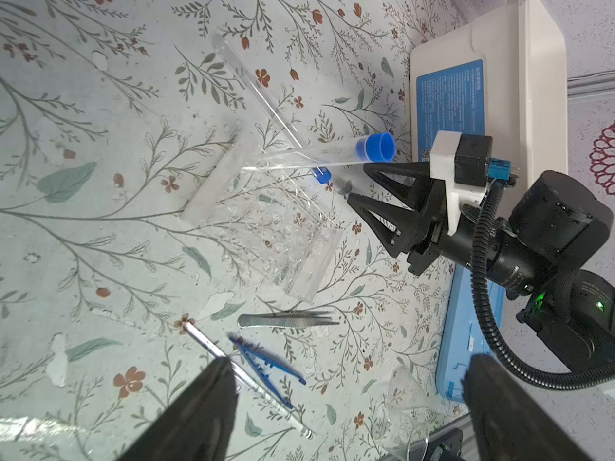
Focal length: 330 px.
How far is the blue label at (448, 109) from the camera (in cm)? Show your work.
Physical size ≈ 9.6 cm
Edge pixels: (417, 110), (483, 109)
Size in the image = √((483 − 417)² + (110 − 109)²) = 66 px
Distance from the camera = focal length × physical size / size in the image = 330 × 9.6 / 66 = 48.0 cm
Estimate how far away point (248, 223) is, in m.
0.30
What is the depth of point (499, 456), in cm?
7.6
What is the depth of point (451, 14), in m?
0.61
